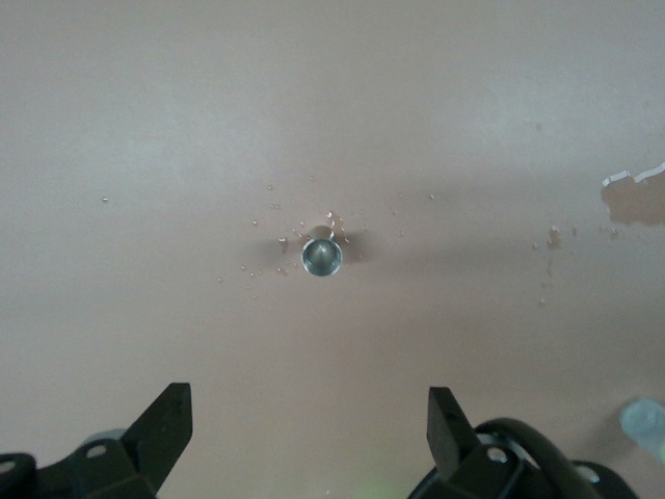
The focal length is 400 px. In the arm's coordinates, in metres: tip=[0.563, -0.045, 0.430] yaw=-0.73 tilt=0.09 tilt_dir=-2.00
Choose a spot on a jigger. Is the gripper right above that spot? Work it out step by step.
Jigger: at (322, 257)
Spot straight below the gripper: (319, 258)
Offset right in the picture ≈ 0.004 m
Offset up in the picture ≈ 0.001 m
Picture right, in the arm's axes = (cos(yaw), sin(yaw)) = (cos(-0.73), sin(-0.73)) = (0.745, -0.667)
Picture up, in the arm's axes = (-sin(yaw), cos(yaw)) = (0.667, 0.745)
Move = offset right * picture right + offset up * picture up = 0.004 * (0.745, -0.667) + 0.001 * (0.667, 0.745) = (0.004, -0.002) m
New position = tip + move = (0.563, -0.045) + (0.004, -0.002) = (0.567, -0.047) m
Length of the move = sqrt(0.004^2 + (-0.002)^2) = 0.004 m
Lined up (within 0.02 m)? 0.004 < 0.02, so yes
